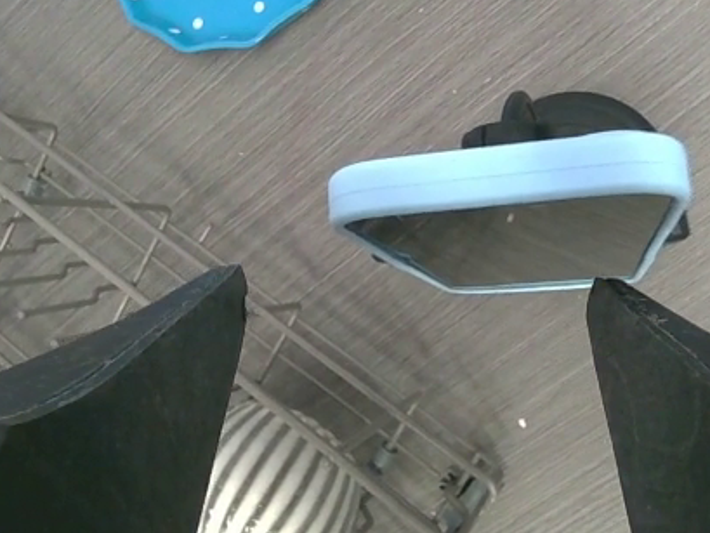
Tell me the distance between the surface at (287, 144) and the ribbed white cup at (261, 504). 23.3 cm
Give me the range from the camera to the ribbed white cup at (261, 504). 31.5 cm
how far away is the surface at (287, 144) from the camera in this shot 45.5 cm
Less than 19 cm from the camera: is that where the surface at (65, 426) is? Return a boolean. true
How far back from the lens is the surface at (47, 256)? 53.4 cm
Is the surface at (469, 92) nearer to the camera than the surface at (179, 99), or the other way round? the surface at (469, 92)
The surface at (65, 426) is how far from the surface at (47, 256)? 49.2 cm
